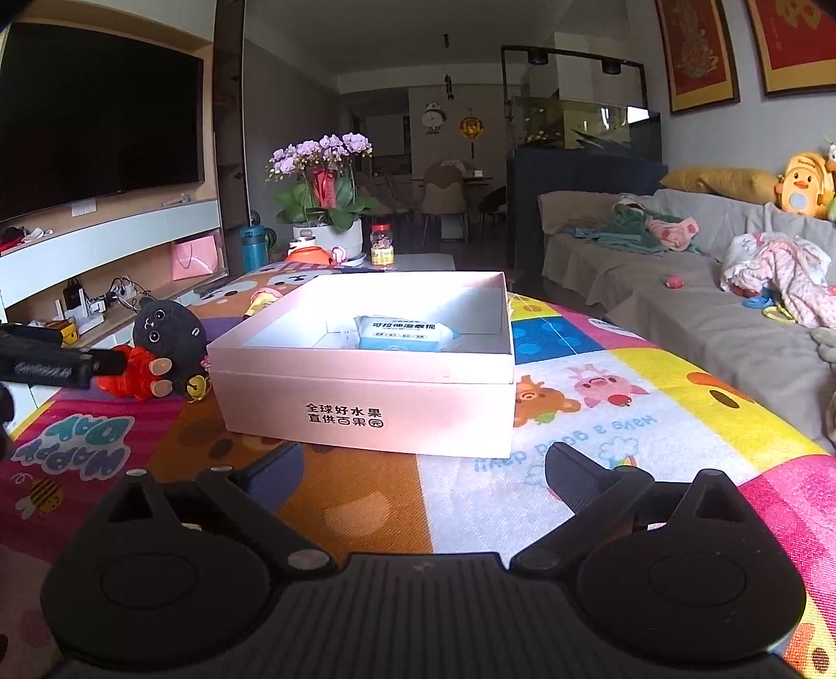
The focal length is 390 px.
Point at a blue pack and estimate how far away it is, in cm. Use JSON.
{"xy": [405, 331], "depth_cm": 28.3}
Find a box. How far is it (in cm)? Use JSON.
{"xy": [366, 402], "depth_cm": 22.2}
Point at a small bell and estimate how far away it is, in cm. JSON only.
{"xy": [197, 387], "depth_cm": 29.9}
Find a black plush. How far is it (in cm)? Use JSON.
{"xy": [167, 331], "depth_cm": 30.9}
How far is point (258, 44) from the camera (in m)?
2.567
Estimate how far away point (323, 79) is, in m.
4.045
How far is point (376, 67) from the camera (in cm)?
434.8
